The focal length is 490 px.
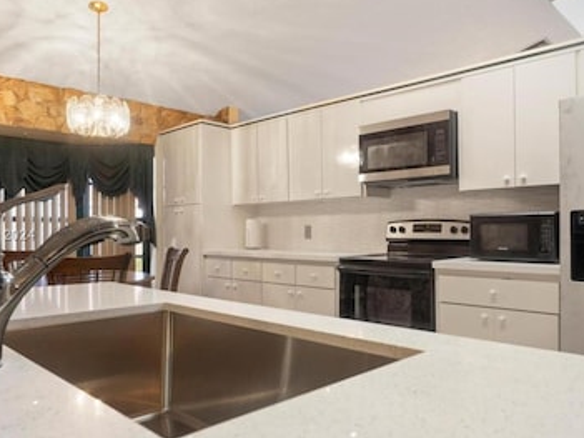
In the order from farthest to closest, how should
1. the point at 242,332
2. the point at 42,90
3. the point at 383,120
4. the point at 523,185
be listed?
the point at 42,90
the point at 383,120
the point at 523,185
the point at 242,332

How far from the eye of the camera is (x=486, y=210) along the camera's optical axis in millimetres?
3224

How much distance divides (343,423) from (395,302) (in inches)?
100

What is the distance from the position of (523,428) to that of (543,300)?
6.82 feet

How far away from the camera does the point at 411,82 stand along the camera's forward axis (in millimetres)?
3369

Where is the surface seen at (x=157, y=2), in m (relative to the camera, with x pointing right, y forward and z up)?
(-0.86, 3.46, 1.42)

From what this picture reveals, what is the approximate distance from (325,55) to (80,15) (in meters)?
1.81

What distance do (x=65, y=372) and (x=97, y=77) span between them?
415 centimetres

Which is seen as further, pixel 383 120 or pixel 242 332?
pixel 383 120

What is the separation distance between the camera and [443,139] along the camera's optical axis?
121 inches

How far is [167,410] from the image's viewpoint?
131cm

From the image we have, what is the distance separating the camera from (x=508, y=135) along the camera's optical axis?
2819mm

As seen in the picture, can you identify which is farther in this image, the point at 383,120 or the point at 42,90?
the point at 42,90

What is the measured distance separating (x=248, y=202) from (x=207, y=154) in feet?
1.96

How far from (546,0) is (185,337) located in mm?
3175

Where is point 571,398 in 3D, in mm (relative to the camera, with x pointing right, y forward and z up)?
(347, 564, -223)

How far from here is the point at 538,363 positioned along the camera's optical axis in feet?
2.35

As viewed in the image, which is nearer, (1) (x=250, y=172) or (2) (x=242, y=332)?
(2) (x=242, y=332)

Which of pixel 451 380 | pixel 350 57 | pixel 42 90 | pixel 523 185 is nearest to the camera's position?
pixel 451 380

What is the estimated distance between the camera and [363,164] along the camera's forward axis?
3549 millimetres

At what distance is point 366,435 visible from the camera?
0.49 m

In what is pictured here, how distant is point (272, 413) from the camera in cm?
55

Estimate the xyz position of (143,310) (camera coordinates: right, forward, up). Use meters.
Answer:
(-0.38, 1.35, -0.24)
